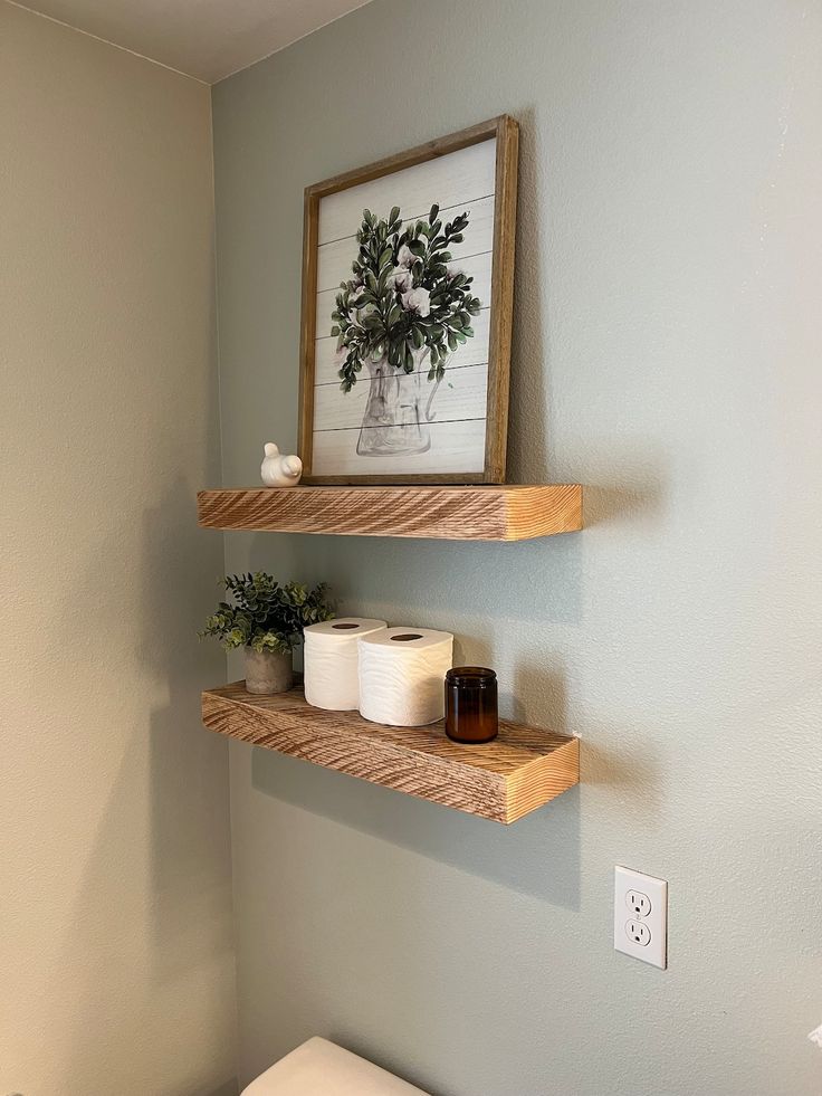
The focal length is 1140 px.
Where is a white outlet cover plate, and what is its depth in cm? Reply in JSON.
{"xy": [631, 916], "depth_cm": 138.5}
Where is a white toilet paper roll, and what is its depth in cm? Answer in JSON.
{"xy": [403, 676], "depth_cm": 146.1}
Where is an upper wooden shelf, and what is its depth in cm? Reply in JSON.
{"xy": [398, 511], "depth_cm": 139.8}
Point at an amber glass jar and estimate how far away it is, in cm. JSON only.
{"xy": [471, 704], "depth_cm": 140.6}
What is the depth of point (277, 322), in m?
1.769
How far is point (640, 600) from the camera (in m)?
1.367
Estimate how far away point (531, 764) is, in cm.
135.4
